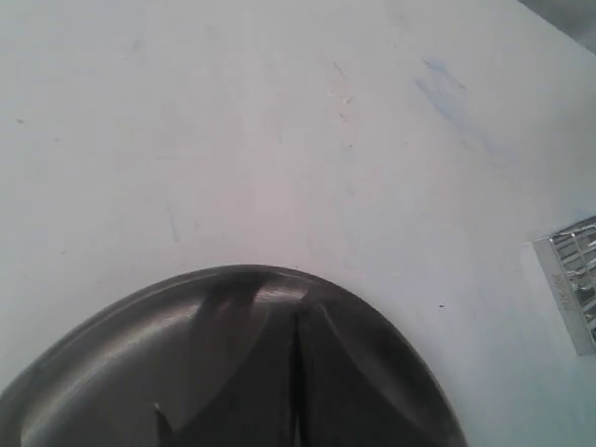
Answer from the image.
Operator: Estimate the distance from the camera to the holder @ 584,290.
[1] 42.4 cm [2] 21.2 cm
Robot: [1]
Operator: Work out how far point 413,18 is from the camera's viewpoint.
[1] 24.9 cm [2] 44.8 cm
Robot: [2]
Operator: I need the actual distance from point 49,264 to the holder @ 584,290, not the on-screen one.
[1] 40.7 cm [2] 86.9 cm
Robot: [1]
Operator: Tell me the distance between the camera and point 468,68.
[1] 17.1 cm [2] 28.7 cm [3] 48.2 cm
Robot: [3]
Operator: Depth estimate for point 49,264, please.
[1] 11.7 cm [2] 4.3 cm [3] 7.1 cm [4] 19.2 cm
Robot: [4]
